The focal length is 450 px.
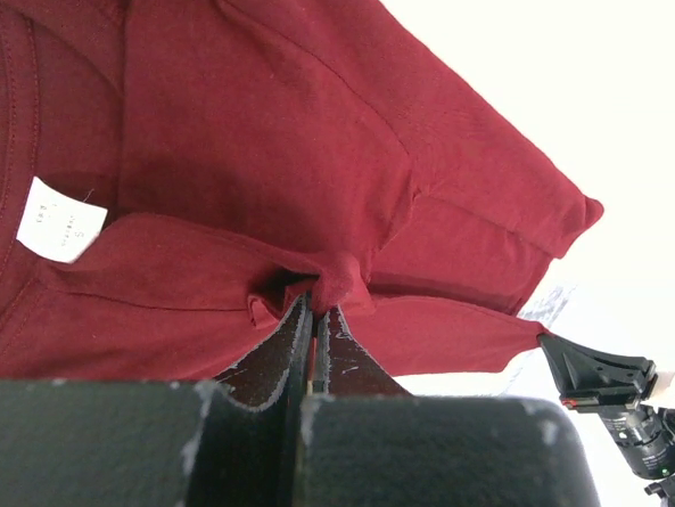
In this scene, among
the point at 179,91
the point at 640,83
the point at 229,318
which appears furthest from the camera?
the point at 640,83

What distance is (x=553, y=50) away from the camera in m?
0.367

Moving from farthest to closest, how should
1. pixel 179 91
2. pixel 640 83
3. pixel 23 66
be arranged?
pixel 640 83
pixel 179 91
pixel 23 66

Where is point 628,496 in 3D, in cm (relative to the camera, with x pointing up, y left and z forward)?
(-38.8, -46.7, 70.4)

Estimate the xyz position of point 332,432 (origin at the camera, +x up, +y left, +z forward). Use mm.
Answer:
(-13, 0, 31)

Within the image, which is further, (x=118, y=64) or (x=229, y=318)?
(x=229, y=318)

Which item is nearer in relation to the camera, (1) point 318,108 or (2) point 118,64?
(2) point 118,64

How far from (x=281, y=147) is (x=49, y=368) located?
0.169 metres

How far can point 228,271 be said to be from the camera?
24.6 centimetres

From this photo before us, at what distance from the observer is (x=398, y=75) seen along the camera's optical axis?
10.40 inches

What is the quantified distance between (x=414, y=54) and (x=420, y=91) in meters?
0.027

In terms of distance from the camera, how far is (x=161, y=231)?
8.56 inches

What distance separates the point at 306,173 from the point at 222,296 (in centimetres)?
8.7

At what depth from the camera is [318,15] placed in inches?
8.45

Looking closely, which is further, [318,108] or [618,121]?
[618,121]

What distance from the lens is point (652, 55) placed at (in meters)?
0.485

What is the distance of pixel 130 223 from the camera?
0.678 ft

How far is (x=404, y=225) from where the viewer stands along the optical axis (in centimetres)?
33.5

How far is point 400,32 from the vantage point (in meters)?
0.247

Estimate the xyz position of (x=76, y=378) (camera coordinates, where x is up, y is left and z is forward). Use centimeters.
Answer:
(-6.9, 14.3, 24.1)

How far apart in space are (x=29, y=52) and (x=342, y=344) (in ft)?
0.519

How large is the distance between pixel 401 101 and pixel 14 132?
20.3 centimetres
